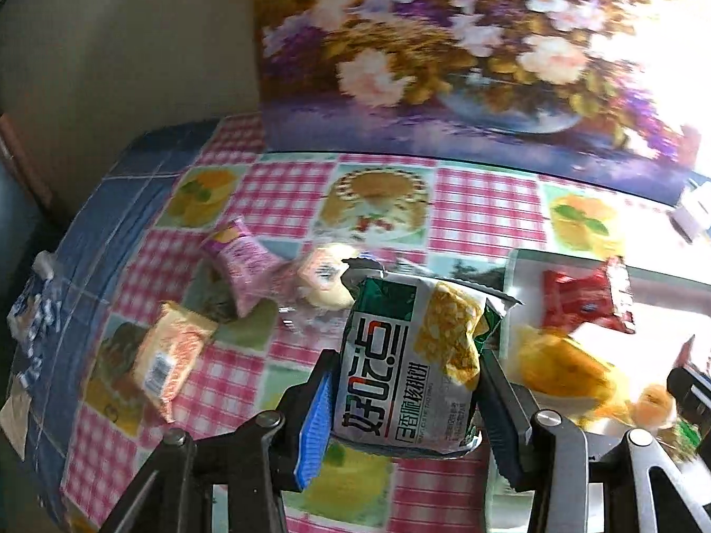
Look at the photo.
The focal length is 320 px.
To increase the gap between the beige snack packet located at [168, 351] and the cream snack packet located at [415, 334] by moving only the beige snack packet located at [168, 351], do I sweep it left or right in the image?
=> left
Someone behind the camera has a finger on the beige snack packet located at [168, 351]. Should I tell them to slide it right or left to reach the cream snack packet located at [415, 334]?
=> right
